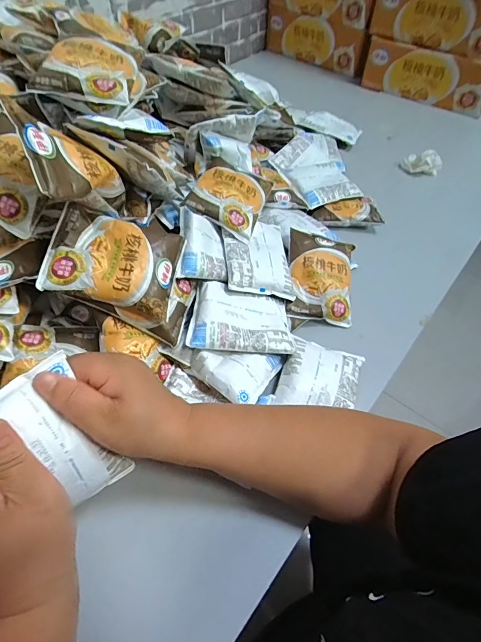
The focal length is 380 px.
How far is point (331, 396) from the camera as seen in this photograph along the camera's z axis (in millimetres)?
422

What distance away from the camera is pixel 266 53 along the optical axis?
3.649 feet

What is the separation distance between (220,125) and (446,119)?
0.663m

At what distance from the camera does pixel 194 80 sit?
1.690 ft

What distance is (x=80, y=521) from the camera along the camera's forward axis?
338 mm

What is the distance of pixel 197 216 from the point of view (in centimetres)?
46.0

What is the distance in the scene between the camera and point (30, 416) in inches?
10.76

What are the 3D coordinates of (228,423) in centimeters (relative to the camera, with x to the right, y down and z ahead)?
(-1.0, 8.8, 32.2)

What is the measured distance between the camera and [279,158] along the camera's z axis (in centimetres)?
67.0

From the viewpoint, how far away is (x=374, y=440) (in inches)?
13.02

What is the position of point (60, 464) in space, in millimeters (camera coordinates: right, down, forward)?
(-134, 107, 280)

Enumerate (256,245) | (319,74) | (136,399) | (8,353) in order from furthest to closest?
(319,74) → (256,245) → (8,353) → (136,399)

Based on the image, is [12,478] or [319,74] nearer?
[12,478]

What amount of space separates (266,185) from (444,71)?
0.688 meters

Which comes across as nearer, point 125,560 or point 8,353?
point 125,560

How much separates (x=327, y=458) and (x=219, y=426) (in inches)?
3.84

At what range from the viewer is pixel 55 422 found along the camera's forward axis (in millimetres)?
281

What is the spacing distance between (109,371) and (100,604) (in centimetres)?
20.0

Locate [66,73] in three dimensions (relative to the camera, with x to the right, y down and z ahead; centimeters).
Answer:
(-17.7, -25.2, 38.2)

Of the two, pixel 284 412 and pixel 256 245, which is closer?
pixel 284 412

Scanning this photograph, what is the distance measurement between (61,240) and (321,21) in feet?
3.376

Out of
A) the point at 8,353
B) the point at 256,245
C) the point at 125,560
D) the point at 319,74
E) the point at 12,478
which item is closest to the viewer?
the point at 12,478

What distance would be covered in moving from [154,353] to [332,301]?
0.239 meters
